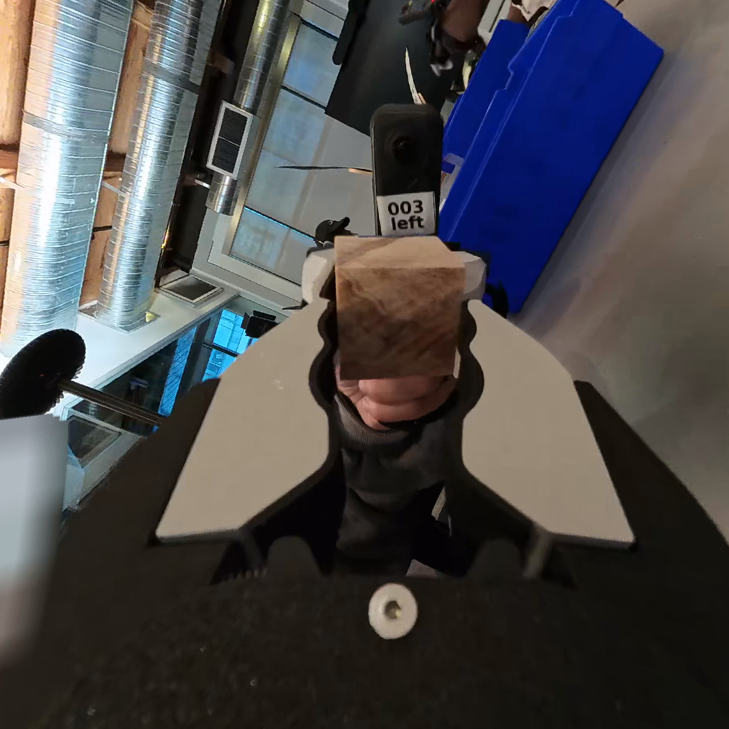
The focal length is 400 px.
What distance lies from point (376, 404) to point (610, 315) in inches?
6.62

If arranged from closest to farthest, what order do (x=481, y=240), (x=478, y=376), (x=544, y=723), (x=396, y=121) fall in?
(x=544, y=723), (x=478, y=376), (x=396, y=121), (x=481, y=240)

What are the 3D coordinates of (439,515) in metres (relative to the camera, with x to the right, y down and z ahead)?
(0.123, 0.231, 0.636)

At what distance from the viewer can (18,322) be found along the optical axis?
116.50 inches

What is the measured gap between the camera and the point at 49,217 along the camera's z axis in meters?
2.649

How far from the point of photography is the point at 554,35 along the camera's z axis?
30.3cm

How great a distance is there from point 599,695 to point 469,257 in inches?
6.43

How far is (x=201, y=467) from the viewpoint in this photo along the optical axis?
2.99 inches

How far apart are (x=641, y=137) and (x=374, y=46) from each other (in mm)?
3942

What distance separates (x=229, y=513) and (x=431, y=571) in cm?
63.3

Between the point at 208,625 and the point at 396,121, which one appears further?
the point at 396,121

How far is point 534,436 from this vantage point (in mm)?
77

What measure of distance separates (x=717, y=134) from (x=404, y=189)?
0.640ft

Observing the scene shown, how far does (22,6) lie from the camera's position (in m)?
2.464

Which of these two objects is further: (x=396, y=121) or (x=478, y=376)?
(x=396, y=121)

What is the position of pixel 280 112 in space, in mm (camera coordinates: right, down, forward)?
(-982, -3087, 4746)

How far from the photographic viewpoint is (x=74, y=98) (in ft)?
7.748

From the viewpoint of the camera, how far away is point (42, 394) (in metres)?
1.709

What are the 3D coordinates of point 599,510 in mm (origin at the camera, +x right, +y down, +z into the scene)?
(39, 23, 64)

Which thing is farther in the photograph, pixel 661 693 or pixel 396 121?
pixel 396 121

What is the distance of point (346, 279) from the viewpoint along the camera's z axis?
118mm

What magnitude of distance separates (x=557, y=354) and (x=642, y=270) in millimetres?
86

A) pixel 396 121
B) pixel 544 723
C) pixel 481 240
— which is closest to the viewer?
pixel 544 723
